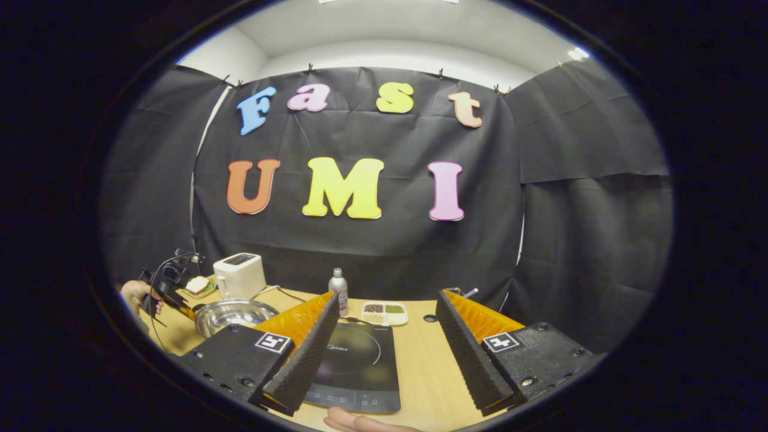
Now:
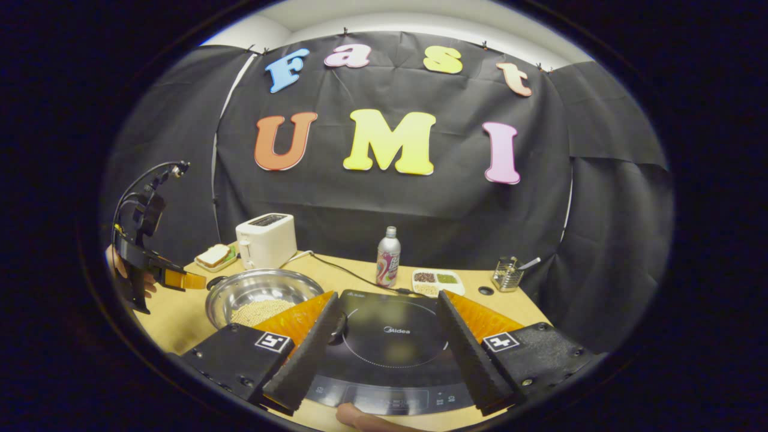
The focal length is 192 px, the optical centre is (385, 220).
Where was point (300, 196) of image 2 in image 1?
[267, 238]
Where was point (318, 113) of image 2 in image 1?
[281, 160]
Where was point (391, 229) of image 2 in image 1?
[337, 270]
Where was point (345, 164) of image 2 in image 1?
[304, 211]
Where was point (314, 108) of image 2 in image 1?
[277, 155]
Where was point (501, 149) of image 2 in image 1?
[445, 188]
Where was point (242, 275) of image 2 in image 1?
[221, 303]
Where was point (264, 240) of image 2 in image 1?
[237, 276]
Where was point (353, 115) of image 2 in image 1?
[310, 163]
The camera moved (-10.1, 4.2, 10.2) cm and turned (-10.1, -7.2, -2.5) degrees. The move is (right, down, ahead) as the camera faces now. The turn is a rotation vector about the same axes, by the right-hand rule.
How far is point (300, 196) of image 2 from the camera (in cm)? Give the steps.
Match in image 1: (267, 238)
Lens distortion: too large to triangulate
Estimated depth: about 76.6 cm
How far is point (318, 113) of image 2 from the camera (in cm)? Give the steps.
Match in image 1: (281, 160)
Lens distortion: too large to triangulate
Estimated depth: about 69.1 cm
